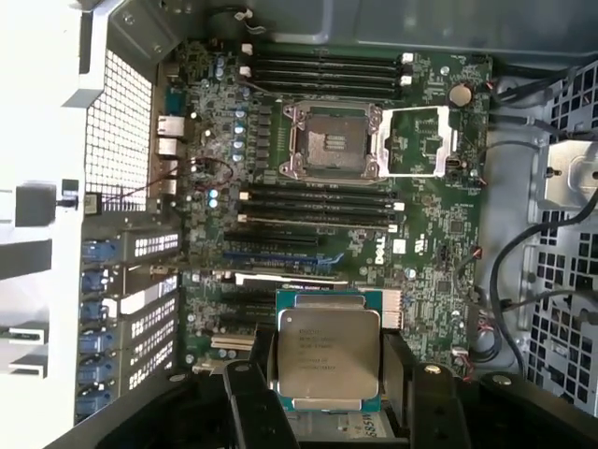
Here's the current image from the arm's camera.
Question: When you look at this picture and think about how far things are from the camera, which would you say is nearer, pixel (470, 317) or the cpu at pixel (327, 354)? Answer in a sentence.
Answer: The cpu at pixel (327, 354) is in front.

Question: When you look at this picture and think about how far things are from the camera, which would you say is nearer, pixel (117, 300) or pixel (33, 290)? Answer in a sentence.
Answer: Pixel (117, 300) is in front.

Question: When you look at this picture and think about how far things are from the camera, which would you say is nearer, pixel (223, 395) or pixel (292, 151)? Answer in a sentence.
Answer: Pixel (223, 395) is in front.

